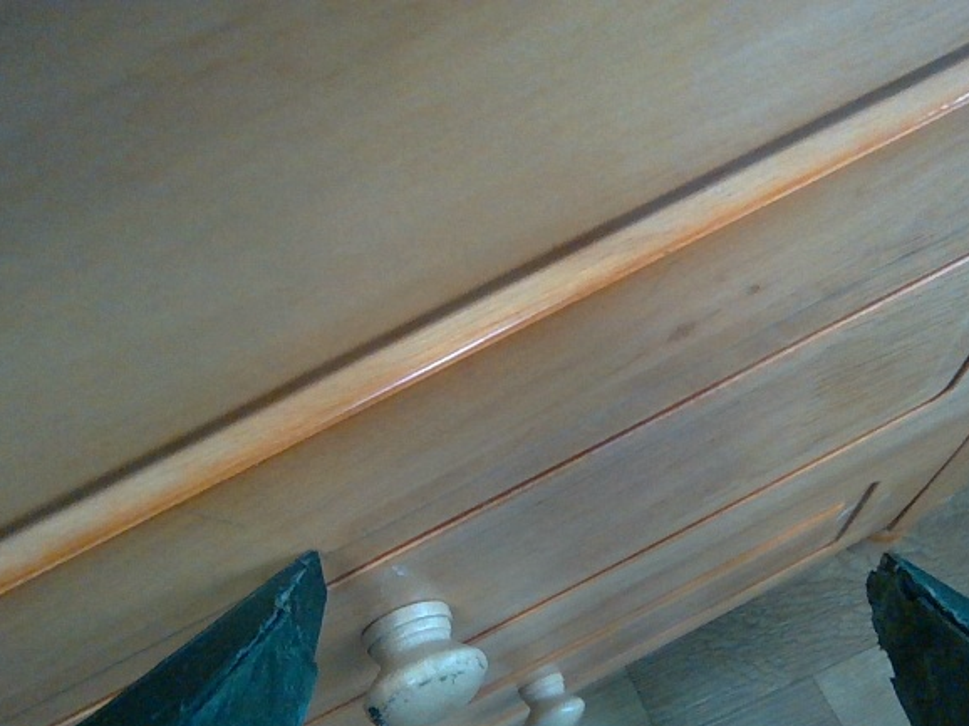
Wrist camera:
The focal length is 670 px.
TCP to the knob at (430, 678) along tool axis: 6 millimeters
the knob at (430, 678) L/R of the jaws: left
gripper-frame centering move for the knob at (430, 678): left 26 millimeters, then down 35 millimeters
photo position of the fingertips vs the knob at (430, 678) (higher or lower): higher
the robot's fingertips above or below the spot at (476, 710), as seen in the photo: above
